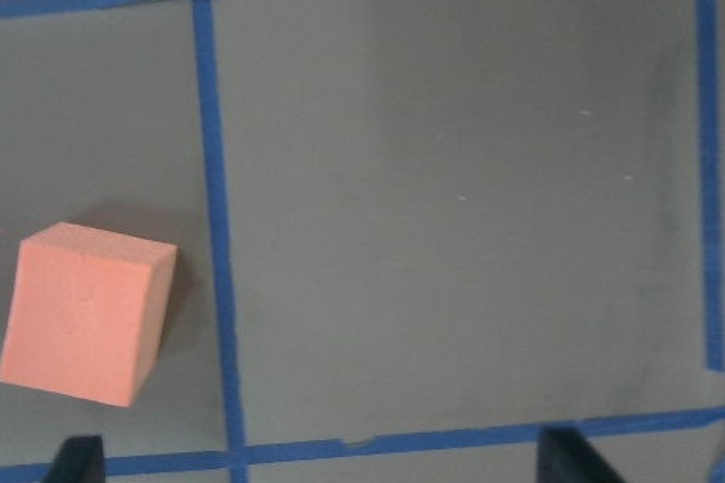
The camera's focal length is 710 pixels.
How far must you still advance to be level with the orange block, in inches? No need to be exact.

5 in ahead.

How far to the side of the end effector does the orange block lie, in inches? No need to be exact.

Around 3 in left.

